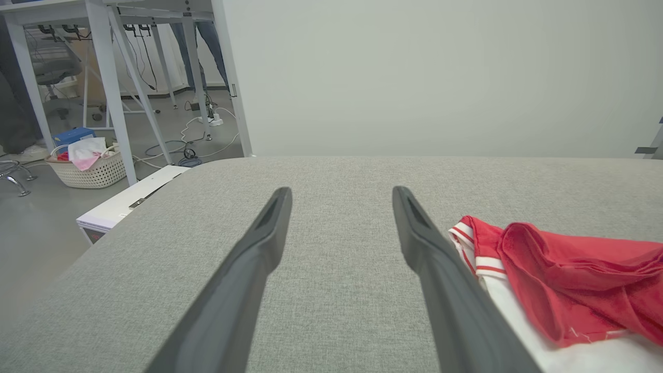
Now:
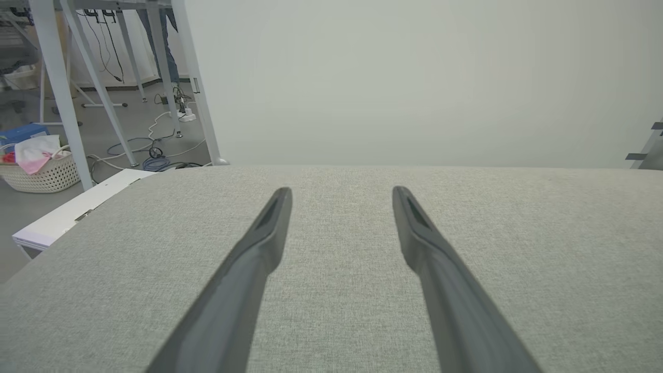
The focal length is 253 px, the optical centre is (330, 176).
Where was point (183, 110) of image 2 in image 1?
[212, 115]
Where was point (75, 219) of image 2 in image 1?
[129, 206]
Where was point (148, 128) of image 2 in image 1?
[180, 132]
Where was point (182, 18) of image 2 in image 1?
[224, 33]
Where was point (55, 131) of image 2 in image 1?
[100, 134]
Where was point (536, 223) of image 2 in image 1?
[528, 197]
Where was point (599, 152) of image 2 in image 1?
[609, 146]
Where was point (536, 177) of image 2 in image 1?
[535, 164]
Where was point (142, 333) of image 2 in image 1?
[216, 265]
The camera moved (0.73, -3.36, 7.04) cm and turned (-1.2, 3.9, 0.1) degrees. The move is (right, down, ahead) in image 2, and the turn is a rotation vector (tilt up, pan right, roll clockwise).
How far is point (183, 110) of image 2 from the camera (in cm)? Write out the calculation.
In image 1: (212, 115)
Lens distortion: small
Without the rotation = (212, 115) rotated by (1.2, -3.9, -0.1) degrees = (189, 107)
Shift in x = 189 - 183 = 6 px, too small to triangulate
Estimated depth ≈ 180.0 cm
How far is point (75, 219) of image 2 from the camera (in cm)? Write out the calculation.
In image 1: (129, 206)
Lens distortion: too large to triangulate
Estimated depth ≈ 58.9 cm
